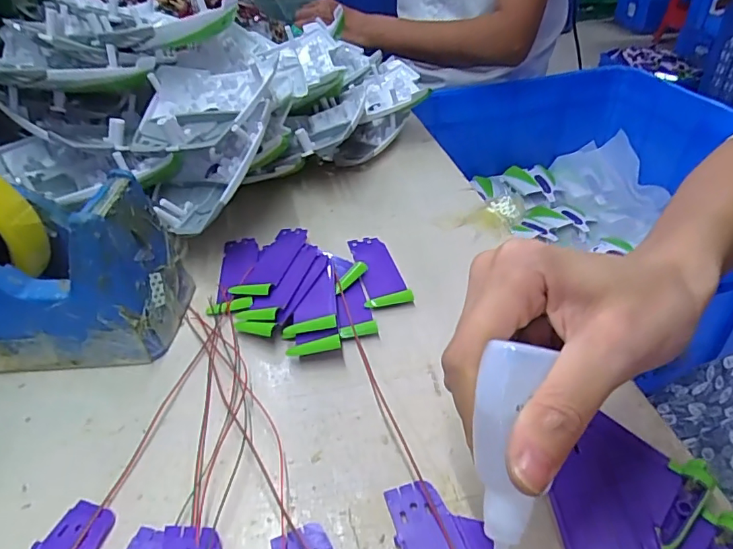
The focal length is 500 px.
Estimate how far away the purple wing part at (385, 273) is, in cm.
34.8
